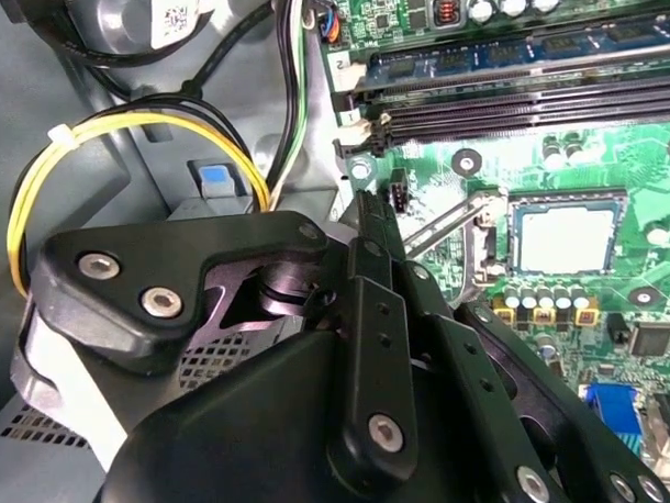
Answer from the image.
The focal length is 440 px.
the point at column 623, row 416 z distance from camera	8.7 in
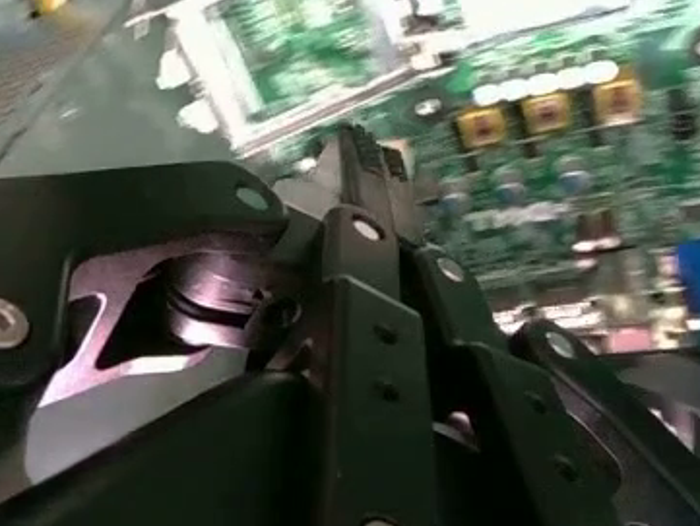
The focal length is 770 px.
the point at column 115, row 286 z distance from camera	3.8 in
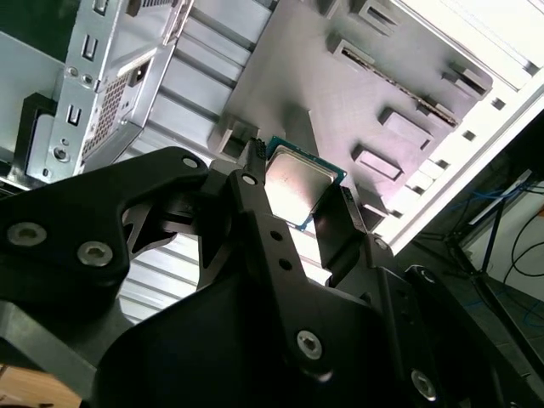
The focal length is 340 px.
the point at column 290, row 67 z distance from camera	12.5 in
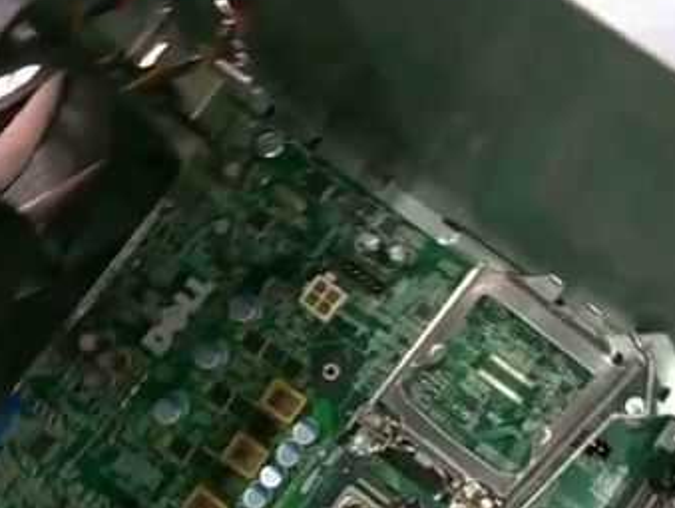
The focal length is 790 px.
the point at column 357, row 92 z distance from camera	7.5 in
